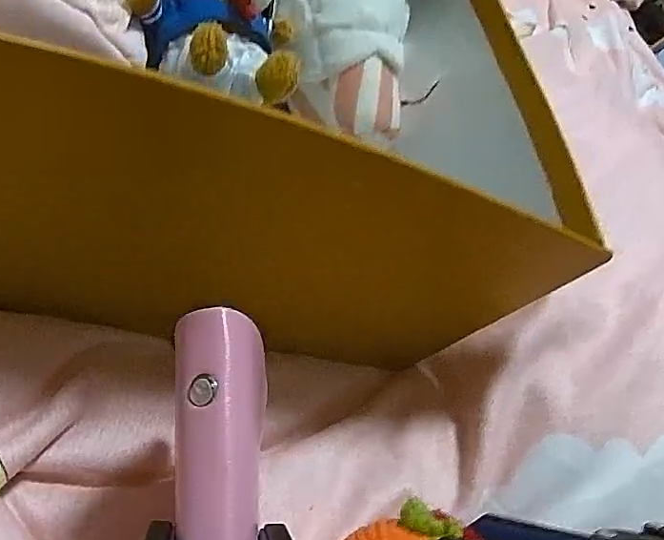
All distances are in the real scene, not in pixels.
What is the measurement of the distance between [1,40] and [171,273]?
0.104 m

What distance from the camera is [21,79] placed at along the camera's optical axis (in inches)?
5.15

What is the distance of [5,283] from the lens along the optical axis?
0.647 ft

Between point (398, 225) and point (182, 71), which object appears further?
point (182, 71)

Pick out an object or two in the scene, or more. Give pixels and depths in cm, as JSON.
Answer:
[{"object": "slim pink notebook", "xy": [218, 497], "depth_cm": 13.2}]

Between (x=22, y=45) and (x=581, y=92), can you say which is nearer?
(x=22, y=45)

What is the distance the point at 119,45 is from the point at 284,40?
8.7 cm

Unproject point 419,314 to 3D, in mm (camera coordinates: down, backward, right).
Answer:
(17, -273, 34)

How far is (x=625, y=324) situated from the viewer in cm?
31.5

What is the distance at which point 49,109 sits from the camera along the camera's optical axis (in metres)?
0.141

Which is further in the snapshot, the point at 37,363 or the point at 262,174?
the point at 37,363

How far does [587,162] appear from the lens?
0.391 metres

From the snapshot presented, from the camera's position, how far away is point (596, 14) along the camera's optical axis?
3.347ft

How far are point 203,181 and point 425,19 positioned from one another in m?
0.237

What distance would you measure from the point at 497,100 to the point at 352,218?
0.495 ft

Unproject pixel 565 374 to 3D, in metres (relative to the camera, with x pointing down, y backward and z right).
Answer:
(0.043, -0.299, 0.104)

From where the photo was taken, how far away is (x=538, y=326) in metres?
0.307

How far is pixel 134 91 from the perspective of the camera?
0.467ft
